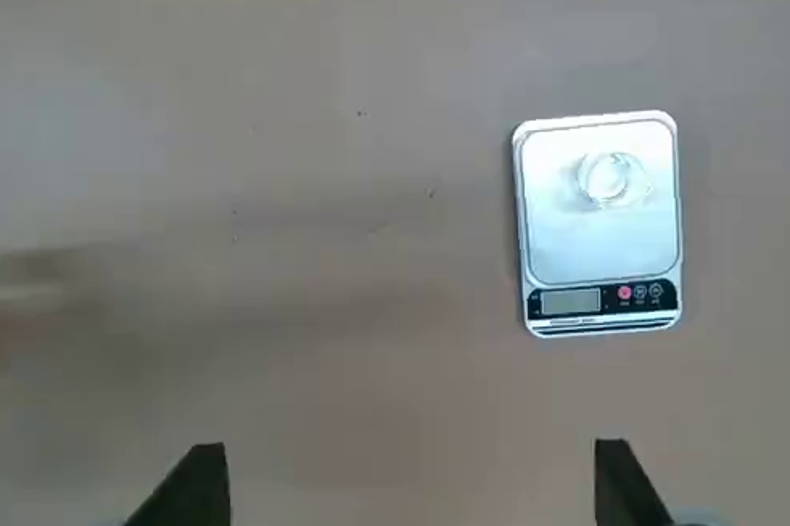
How far does the scale lie from the point of view of this shot? Round it.
about 55 centimeters
What's the minimum gripper opening that fits around the scale? Round it.
about 14 centimeters
What's your best estimate of how long the scale is? Round it.
about 20 centimeters
